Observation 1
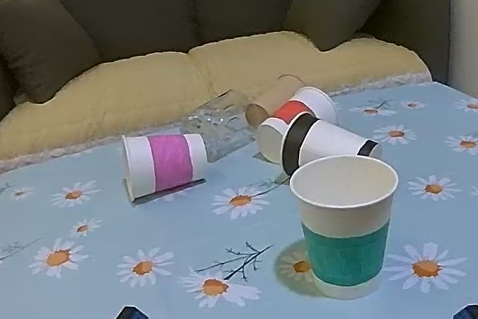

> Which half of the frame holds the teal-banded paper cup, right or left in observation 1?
right
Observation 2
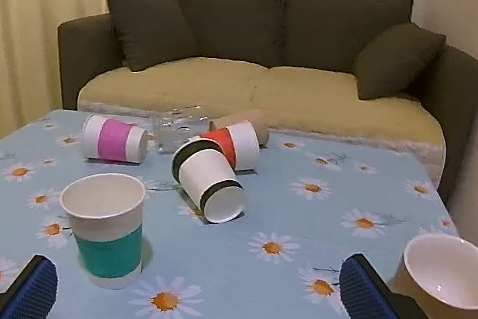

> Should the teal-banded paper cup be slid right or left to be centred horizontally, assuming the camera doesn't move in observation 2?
right
